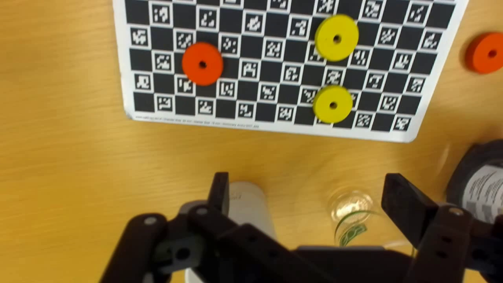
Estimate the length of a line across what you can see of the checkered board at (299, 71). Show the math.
Real size ≈ 29.9 cm
Opposite edges: (120, 71), (440, 71)
Apparent size = 440 - 120 = 320 px
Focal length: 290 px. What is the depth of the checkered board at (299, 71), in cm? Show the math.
Distance = focal length * real size / apparent size = 290 * 29.9 / 320 = 27.1 cm
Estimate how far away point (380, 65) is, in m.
0.268
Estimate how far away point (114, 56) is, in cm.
27.5
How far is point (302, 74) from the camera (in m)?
0.272
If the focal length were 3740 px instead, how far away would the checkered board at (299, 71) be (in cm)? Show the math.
Distance = focal length * real size / apparent size = 3740 * 29.9 / 320 = 349.5 cm
